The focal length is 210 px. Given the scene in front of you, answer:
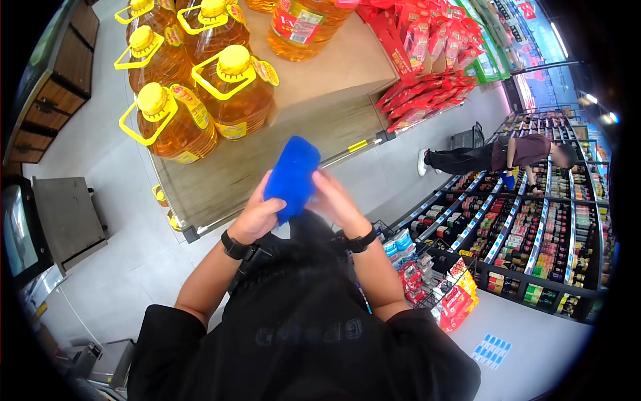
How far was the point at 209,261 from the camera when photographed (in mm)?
329

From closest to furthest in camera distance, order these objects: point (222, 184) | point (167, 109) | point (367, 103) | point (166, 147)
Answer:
point (167, 109), point (166, 147), point (222, 184), point (367, 103)

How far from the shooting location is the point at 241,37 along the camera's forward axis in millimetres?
331

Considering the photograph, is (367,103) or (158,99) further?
(367,103)

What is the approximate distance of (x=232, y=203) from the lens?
567 millimetres

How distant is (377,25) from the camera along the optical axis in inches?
19.25

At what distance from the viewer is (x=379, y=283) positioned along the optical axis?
0.378 metres

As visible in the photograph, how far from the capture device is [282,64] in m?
0.429

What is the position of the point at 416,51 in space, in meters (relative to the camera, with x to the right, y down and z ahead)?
(0.315, -0.429, 0.466)

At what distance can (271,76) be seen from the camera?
1.219 feet

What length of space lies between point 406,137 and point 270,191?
1.924 meters

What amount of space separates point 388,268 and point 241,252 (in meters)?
0.299

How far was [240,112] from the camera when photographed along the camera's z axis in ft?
1.199

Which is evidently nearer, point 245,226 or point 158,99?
point 158,99

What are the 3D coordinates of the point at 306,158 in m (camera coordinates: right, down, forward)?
(-0.014, -0.054, 0.352)

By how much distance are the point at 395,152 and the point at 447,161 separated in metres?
0.526

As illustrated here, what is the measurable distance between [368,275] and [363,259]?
36 mm

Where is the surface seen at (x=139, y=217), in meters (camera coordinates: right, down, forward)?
(-1.338, 0.211, 1.118)

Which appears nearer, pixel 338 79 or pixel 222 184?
pixel 338 79

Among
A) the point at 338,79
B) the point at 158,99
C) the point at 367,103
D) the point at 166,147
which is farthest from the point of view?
the point at 367,103

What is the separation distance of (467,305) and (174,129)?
1.343 meters

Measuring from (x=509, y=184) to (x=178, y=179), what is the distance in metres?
2.050

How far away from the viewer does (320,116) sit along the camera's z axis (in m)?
0.651
